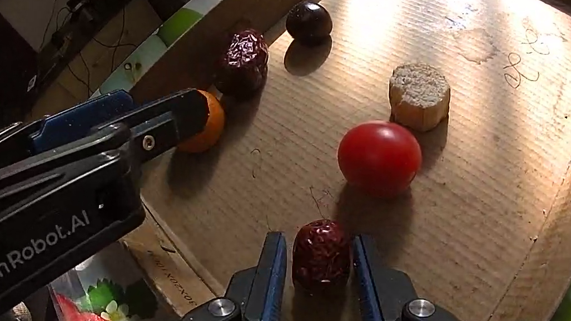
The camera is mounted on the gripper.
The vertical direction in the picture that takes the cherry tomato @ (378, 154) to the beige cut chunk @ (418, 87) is up.
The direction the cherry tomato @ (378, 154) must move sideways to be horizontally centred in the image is left.
